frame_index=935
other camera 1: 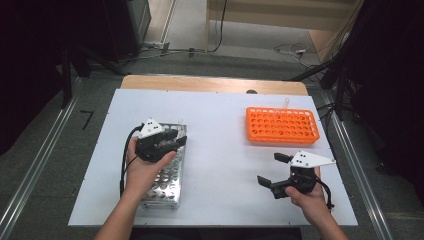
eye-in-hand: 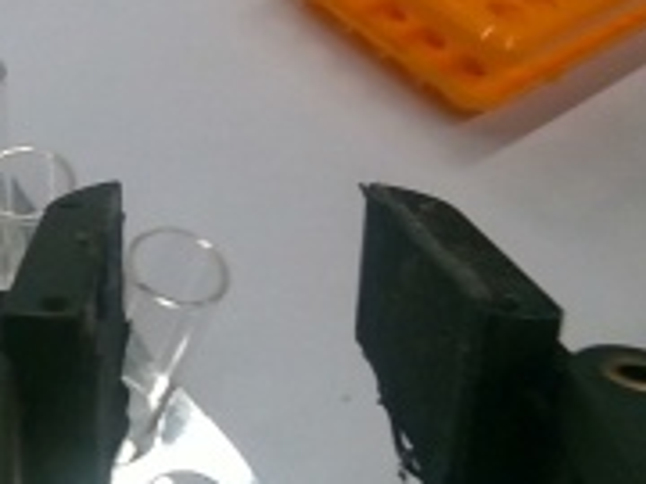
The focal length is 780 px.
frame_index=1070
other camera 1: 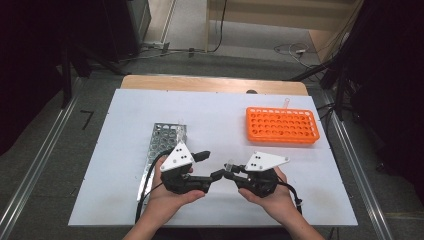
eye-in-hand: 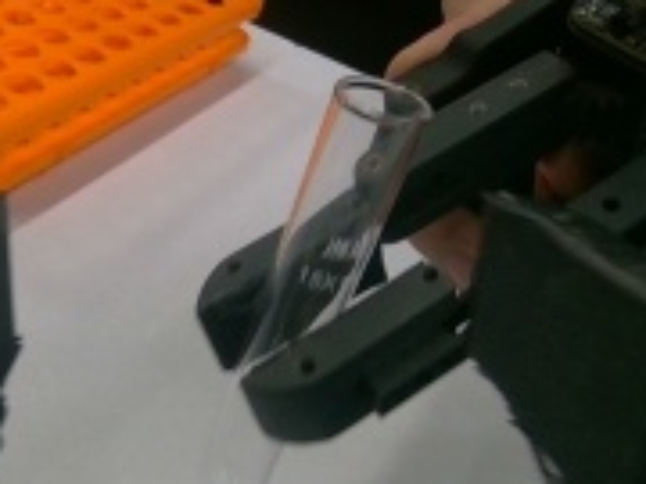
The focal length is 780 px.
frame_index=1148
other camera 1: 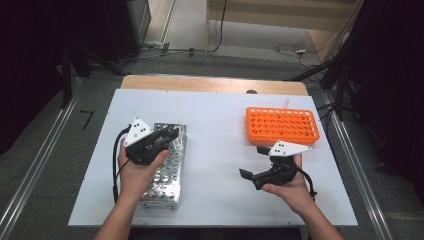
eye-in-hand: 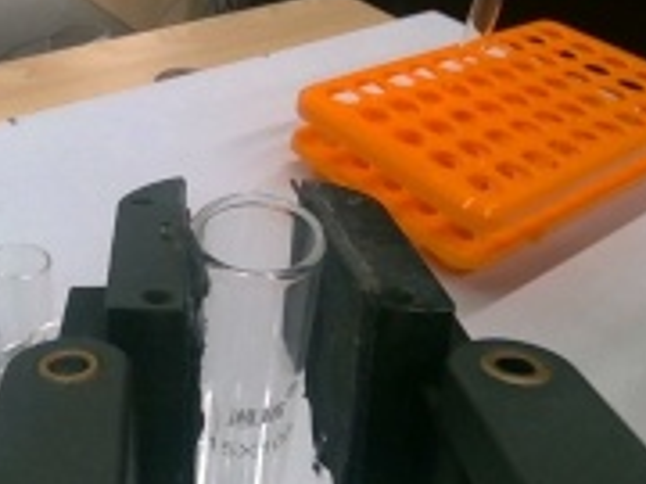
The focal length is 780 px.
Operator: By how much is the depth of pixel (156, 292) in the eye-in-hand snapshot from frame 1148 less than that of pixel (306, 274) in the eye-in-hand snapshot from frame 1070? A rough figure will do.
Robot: 50 millimetres
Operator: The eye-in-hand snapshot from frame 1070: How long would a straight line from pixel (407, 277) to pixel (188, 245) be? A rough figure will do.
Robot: Approximately 223 millimetres
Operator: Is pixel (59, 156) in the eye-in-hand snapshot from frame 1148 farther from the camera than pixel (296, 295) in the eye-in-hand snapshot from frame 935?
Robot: Yes
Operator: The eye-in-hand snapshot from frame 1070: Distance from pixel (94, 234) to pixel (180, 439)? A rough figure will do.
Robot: Approximately 108 millimetres
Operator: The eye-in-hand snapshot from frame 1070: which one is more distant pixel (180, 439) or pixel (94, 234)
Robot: Pixel (94, 234)
